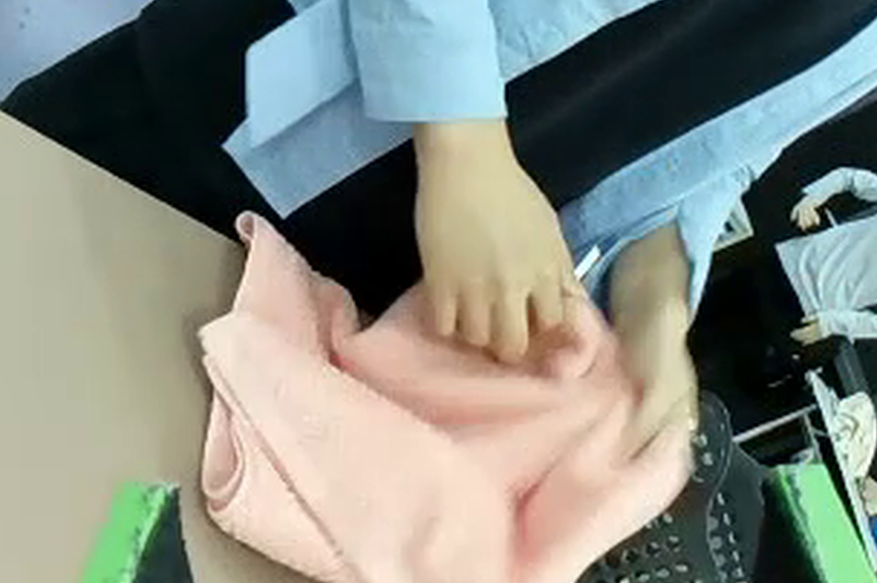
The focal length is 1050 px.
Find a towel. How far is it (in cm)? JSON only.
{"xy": [385, 483], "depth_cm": 68.2}
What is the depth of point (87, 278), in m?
0.620
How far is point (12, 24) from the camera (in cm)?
188.8
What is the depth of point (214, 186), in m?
0.779
